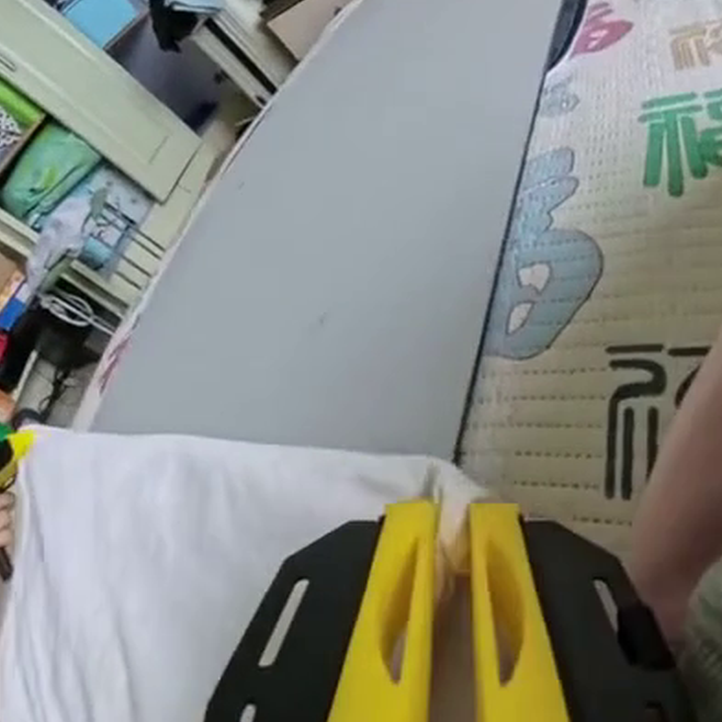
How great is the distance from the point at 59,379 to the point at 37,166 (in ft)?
3.425

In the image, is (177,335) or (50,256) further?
(50,256)

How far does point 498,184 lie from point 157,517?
329mm

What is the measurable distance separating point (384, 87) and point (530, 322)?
0.438 m

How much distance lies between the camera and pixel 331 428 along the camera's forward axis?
0.307 metres

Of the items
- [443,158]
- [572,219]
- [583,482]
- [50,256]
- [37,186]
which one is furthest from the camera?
[37,186]

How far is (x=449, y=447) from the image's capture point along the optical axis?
25.1cm

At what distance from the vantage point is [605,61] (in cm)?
39.6

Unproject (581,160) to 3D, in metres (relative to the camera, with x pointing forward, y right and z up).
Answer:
(0.334, 0.144, 0.146)

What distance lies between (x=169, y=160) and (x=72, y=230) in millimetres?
1248

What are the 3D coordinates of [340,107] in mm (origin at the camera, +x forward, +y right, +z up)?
(624, -33, 314)

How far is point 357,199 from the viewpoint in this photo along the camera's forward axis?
0.455m

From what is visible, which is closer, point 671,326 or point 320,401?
point 671,326

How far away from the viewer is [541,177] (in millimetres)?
343

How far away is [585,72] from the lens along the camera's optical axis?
1.312 feet

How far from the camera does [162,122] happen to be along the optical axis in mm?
2444

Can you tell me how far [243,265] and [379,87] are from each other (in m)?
0.277

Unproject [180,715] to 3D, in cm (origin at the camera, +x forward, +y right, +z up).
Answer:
(24.6, -11.4, -19.4)

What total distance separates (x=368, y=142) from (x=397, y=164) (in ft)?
0.267

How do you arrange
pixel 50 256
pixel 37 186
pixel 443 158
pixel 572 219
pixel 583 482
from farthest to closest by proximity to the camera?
pixel 37 186
pixel 50 256
pixel 443 158
pixel 572 219
pixel 583 482

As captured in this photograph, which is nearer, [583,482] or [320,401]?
[583,482]

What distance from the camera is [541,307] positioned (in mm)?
278

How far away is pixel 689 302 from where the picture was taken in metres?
0.228
